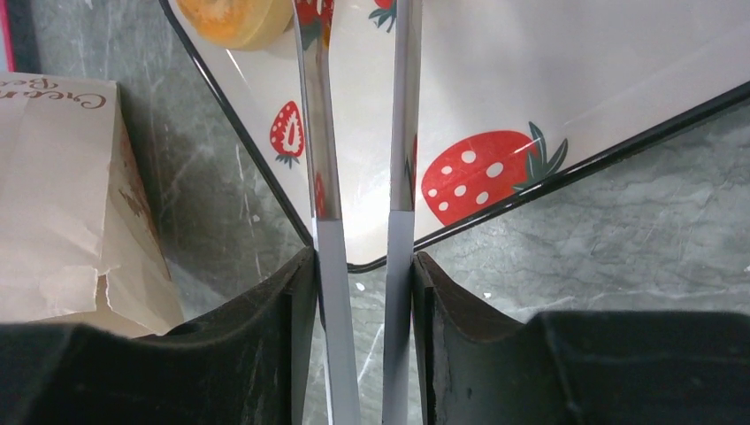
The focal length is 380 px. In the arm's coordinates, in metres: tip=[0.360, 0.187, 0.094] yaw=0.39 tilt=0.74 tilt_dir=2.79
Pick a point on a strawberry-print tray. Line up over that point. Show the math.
Strawberry-print tray: pixel (563, 81)
Spot straight below the gripper: (453, 197)
Offset right in the image: about 0.046 m
Offset up in the image: about 0.063 m
Image right, in the arm's axes = (cos(yaw), sin(yaw)) = (cos(0.39), sin(0.39)) = (0.925, 0.380)
Image up, in the arm's axes = (-sin(yaw), cos(yaw)) = (-0.380, 0.925)
Move = offset right * image right + offset up * image up = 0.046 * (0.925, 0.380) + 0.063 * (-0.380, 0.925) = (0.019, 0.076) m
Goal = tip + move = (0.360, 0.187) + (0.019, 0.076) = (0.379, 0.263) m
Distance to move = sqrt(0.019^2 + 0.076^2) = 0.078 m
Lined up already (within 0.02 m)? 0.078 >= 0.02, so no
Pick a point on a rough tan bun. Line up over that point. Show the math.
Rough tan bun: pixel (241, 24)
Spot straight below the gripper: (453, 197)
Offset right in the image: about -0.110 m
Offset up in the image: about 0.088 m
Image right, in the arm's axes = (cos(yaw), sin(yaw)) = (cos(0.39), sin(0.39)) = (0.925, 0.380)
Image up, in the arm's axes = (-sin(yaw), cos(yaw)) = (-0.380, 0.925)
Move = offset right * image right + offset up * image up = -0.110 * (0.925, 0.380) + 0.088 * (-0.380, 0.925) = (-0.135, 0.040) m
Goal = tip + move = (0.360, 0.187) + (-0.135, 0.040) = (0.225, 0.227) m
Distance to move = sqrt((-0.135)^2 + 0.040^2) = 0.141 m
Lined up already (within 0.02 m)? 0.141 >= 0.02, so no
